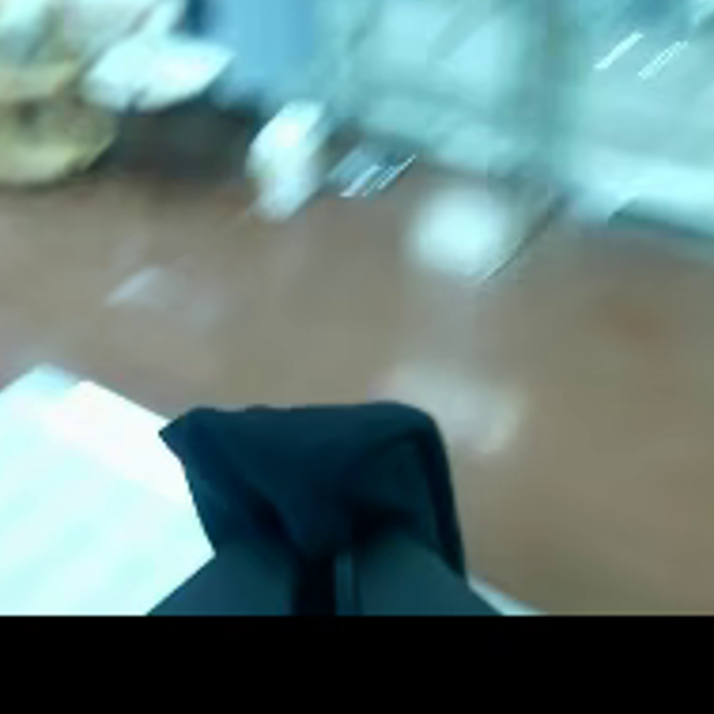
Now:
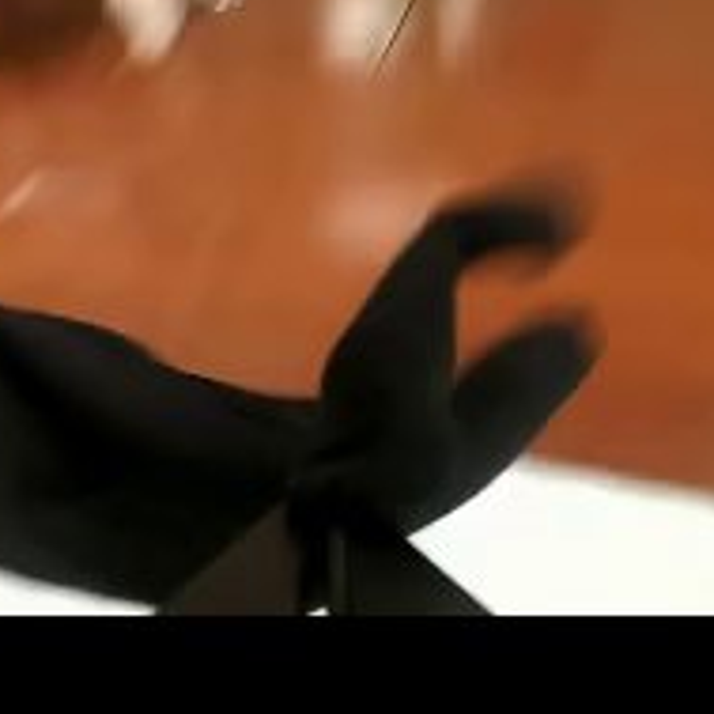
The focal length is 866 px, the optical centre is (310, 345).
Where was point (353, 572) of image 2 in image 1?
on the gripper
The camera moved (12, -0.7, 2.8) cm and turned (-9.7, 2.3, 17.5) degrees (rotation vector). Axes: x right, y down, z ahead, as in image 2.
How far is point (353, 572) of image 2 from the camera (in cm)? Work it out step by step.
Same point in image 1: it moves with the camera, so can't triangulate
Depth ≈ 15.4 cm
